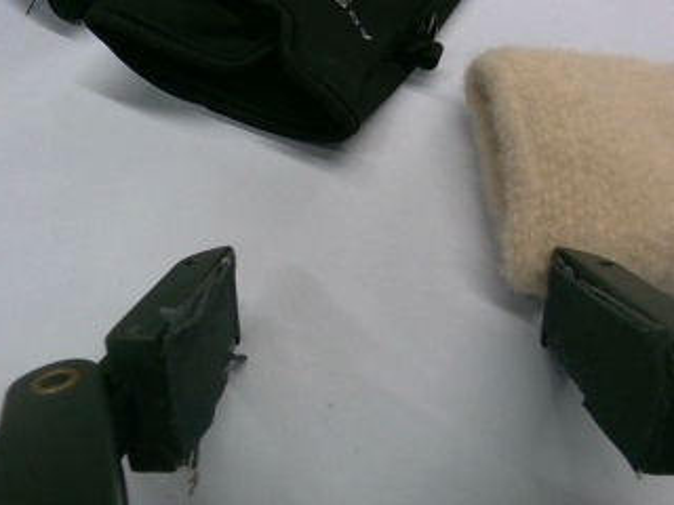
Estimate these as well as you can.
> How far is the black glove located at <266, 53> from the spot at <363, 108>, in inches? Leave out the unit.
1
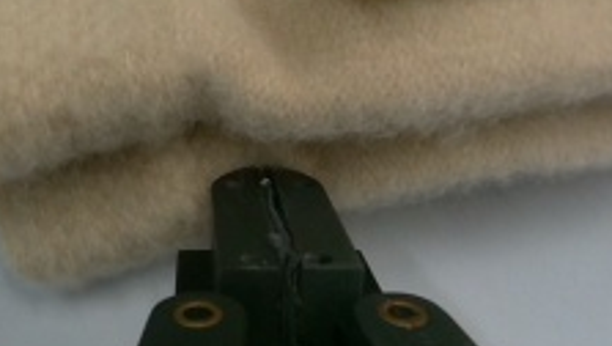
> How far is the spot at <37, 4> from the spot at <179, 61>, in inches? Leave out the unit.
1
